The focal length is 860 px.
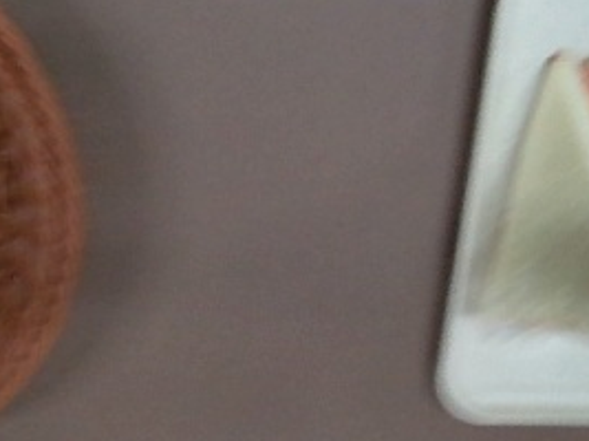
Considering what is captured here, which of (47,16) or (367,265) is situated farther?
(367,265)

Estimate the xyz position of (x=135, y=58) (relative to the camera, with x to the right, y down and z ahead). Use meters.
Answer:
(-0.081, -0.083, 0.436)

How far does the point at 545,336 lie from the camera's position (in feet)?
1.708

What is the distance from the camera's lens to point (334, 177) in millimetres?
473

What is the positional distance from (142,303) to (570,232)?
0.782 ft

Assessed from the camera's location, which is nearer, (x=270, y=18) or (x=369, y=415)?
(x=270, y=18)

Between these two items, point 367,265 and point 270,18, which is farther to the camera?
point 367,265

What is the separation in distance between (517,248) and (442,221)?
0.146 ft

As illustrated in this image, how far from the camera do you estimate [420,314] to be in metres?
0.507

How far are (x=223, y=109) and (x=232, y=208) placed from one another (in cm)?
5.4

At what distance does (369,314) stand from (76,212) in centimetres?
18.7

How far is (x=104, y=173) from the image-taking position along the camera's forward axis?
451 millimetres

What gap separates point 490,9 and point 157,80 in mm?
171

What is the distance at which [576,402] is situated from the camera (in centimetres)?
53.9

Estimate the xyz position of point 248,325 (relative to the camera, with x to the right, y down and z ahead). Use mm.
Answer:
(-27, 60, 492)

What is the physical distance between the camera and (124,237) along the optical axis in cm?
46.4

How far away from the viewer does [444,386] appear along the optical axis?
0.519m

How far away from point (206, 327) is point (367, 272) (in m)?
0.096

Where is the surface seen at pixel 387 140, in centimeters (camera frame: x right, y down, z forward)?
(4.7, -4.2, 47.2)

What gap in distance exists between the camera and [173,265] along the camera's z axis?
47.3cm

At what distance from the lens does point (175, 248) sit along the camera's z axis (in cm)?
47.0
